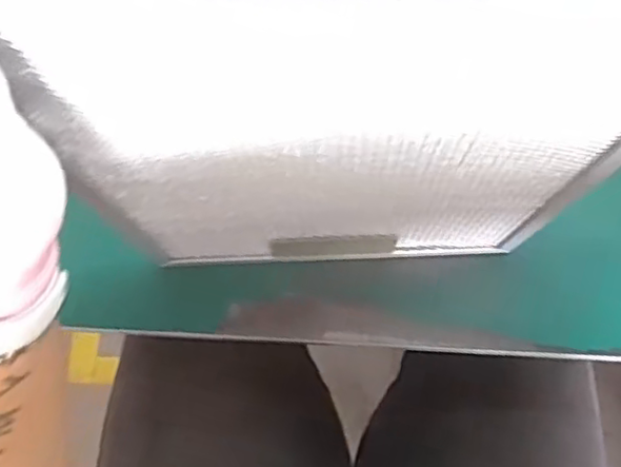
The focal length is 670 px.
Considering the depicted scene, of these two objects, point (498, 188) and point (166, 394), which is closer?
point (498, 188)

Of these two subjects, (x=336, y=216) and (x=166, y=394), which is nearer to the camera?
(x=336, y=216)

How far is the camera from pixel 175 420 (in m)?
0.579

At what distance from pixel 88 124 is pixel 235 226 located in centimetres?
15.8

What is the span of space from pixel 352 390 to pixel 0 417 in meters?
0.889

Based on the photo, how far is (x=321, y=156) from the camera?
296 millimetres

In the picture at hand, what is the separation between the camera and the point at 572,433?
2.024 feet

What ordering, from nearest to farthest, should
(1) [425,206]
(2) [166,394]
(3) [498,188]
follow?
(3) [498,188] → (1) [425,206] → (2) [166,394]

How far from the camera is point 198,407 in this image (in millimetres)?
580

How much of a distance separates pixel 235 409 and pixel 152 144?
0.349 metres

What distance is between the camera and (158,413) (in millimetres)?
587

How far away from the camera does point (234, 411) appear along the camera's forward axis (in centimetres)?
58.1

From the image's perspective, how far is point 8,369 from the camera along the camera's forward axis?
0.943 ft

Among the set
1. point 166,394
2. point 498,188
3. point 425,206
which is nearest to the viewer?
point 498,188

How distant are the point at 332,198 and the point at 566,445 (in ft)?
1.295

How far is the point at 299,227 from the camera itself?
17.06 inches

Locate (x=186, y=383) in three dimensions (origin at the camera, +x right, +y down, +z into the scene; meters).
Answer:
(-0.107, 0.130, 0.588)

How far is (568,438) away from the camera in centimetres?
61.7

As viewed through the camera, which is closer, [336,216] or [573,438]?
[336,216]

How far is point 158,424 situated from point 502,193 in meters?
0.375

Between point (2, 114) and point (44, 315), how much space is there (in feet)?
0.353

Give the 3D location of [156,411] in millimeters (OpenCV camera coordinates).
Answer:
(-133, 155, 590)

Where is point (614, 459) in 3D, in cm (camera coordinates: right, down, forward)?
(57.0, 42.2, 123.8)
